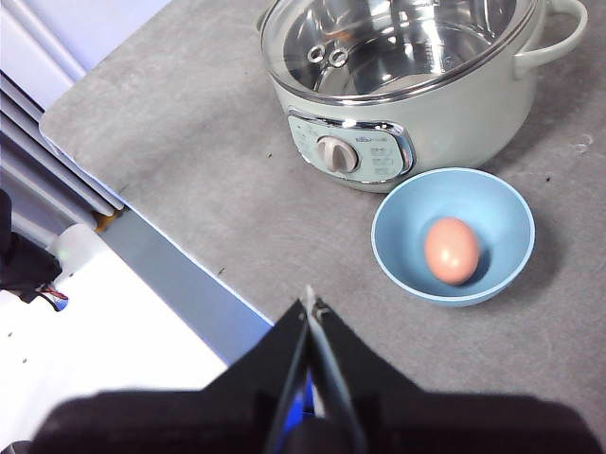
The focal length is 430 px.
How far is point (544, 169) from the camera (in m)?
0.40
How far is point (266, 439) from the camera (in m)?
0.07
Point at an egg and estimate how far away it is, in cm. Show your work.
Location: (452, 251)
Endpoints: (452, 218), (452, 285)
Size in pixels = 285 − 218 = 67 px
Physical size ≈ 5.6 cm
Distance from the camera = focal length × physical size ÷ size in pixels = 430 × 5.6 ÷ 67 = 35.9 cm
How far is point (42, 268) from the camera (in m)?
0.49
